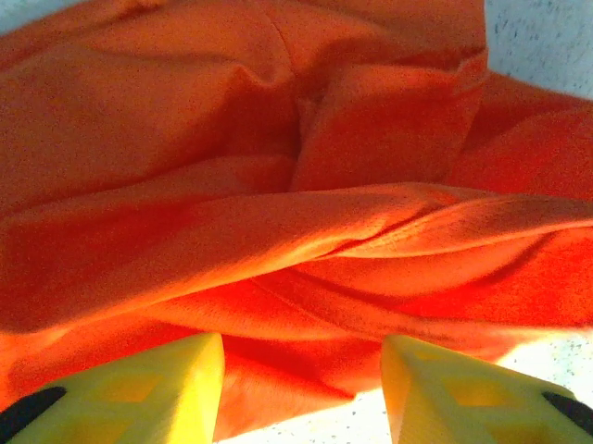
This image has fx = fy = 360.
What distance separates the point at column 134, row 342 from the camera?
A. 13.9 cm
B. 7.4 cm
A. 13.9 cm
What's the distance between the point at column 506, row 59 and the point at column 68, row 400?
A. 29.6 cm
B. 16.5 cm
A. 29.6 cm
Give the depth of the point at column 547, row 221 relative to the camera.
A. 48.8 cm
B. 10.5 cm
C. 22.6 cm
B. 10.5 cm
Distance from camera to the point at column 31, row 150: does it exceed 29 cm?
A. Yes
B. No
B. No
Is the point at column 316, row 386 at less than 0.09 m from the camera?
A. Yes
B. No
B. No
